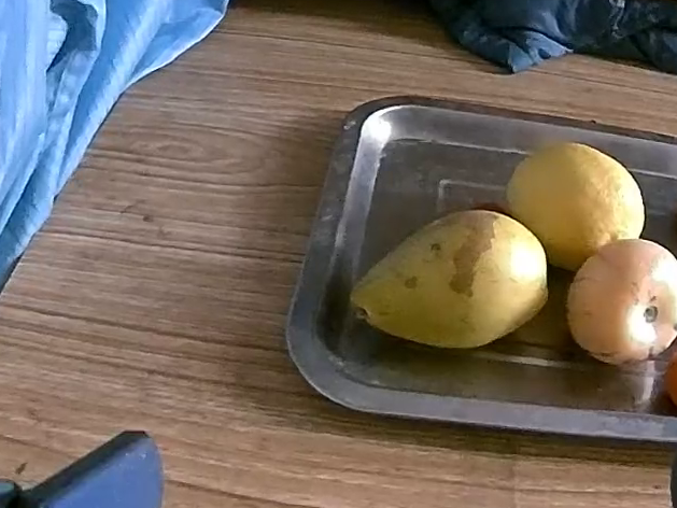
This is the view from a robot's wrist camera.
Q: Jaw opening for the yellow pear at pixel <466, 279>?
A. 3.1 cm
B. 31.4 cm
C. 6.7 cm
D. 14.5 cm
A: C
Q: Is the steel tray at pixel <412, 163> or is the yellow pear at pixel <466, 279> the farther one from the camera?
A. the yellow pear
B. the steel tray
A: B
